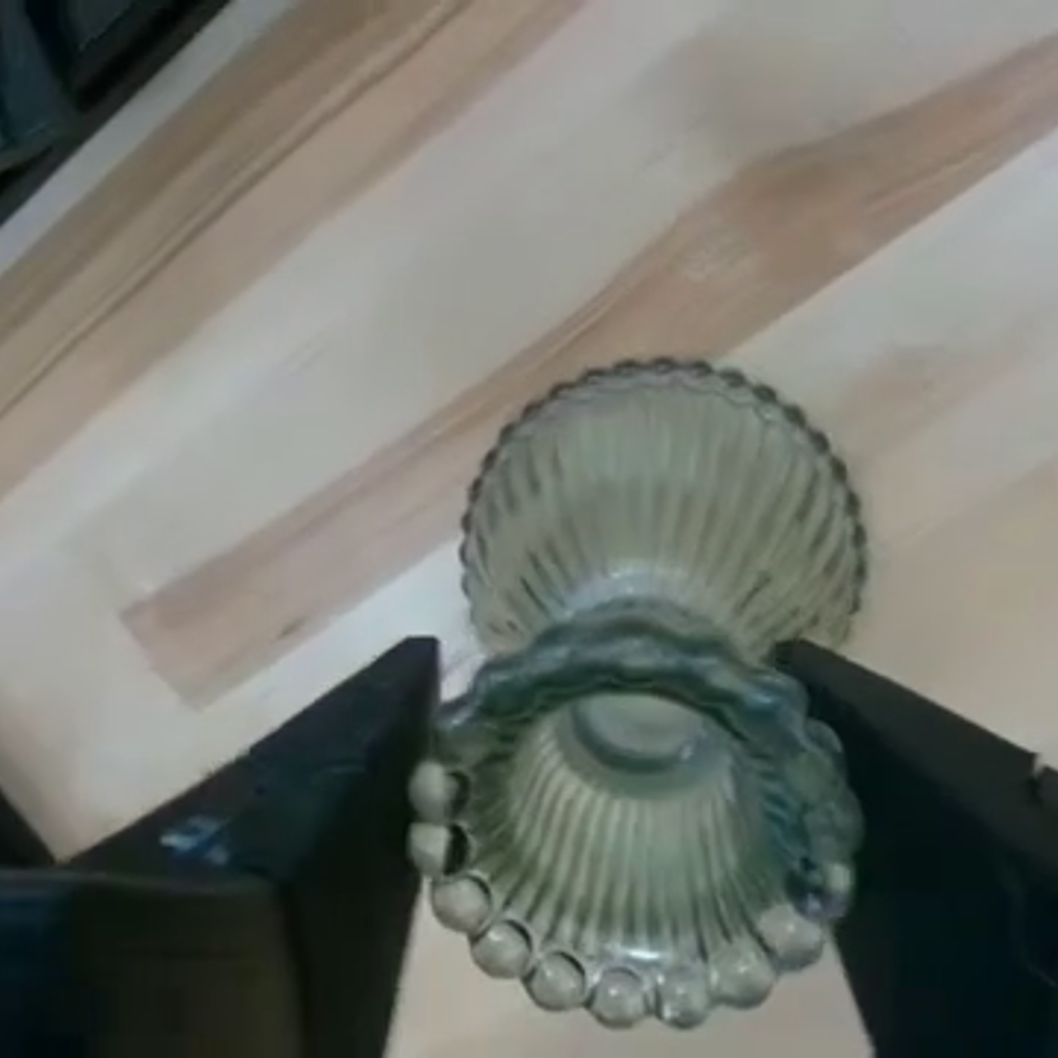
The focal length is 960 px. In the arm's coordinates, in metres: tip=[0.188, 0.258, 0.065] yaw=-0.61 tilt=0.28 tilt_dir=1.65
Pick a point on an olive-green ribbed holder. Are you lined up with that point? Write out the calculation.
Olive-green ribbed holder: pixel (650, 662)
Where the gripper would land: (612, 709)
Error right in the image ≈ 0.004 m
Error up in the image ≈ 0.013 m
Image right, in the arm's axes = (cos(yaw), sin(yaw)) = (cos(-0.61), sin(-0.61)) = (0.820, -0.573)
Image up, in the arm's axes = (-sin(yaw), cos(yaw)) = (0.573, 0.820)
Move = error right × image right + error up × image up = 0.004 × (0.820, -0.573) + 0.013 × (0.573, 0.820) = (0.011, 0.008) m
Target = tip + move = (0.188, 0.258) + (0.011, 0.008) = (0.199, 0.266) m
Length of the move = √(0.011² + 0.008²) = 0.014 m
Lined up (within 0.02 m)? 0.014 < 0.02, so yes
